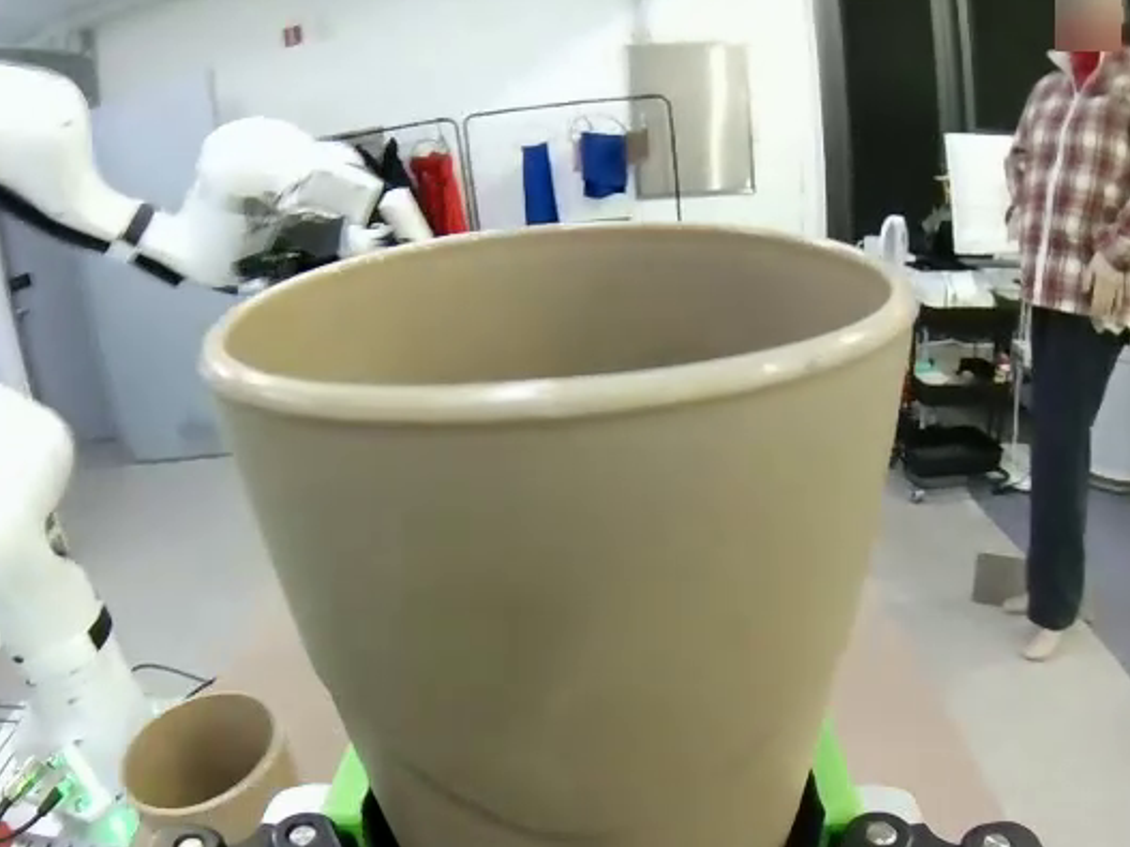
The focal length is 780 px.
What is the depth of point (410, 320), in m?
0.11
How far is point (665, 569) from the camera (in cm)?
6.4
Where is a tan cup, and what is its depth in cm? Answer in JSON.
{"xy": [565, 468], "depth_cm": 5.8}
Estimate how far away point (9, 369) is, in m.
3.74
